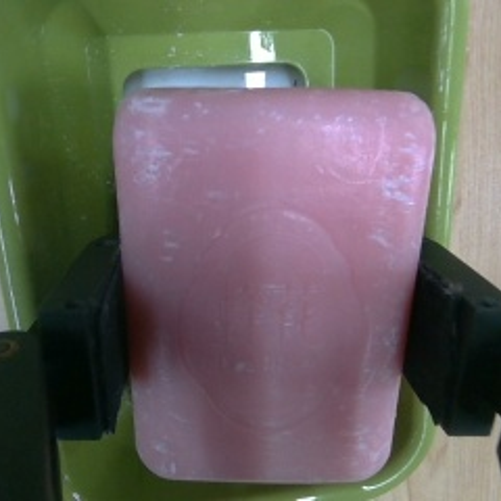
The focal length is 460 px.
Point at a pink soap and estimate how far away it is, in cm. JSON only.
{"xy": [274, 178], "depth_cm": 6.6}
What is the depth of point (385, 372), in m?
0.077
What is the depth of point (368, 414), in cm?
8.0
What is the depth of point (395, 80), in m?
0.103
